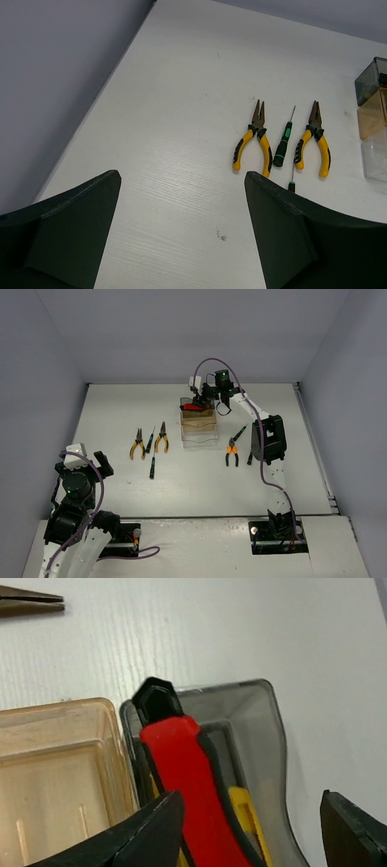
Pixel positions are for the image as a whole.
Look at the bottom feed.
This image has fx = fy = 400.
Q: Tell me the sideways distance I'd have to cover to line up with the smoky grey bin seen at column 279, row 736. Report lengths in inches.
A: 0.6 in to the right
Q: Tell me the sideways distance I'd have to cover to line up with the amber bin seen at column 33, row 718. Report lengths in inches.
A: 3.7 in to the left
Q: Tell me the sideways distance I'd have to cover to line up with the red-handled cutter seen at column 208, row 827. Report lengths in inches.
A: 0.8 in to the left
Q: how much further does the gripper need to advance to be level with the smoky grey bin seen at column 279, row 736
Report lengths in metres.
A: 0.061 m
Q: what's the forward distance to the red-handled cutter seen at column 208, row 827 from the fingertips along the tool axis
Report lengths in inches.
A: 0.6 in
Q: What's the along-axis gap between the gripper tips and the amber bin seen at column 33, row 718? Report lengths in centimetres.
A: 3.6 cm
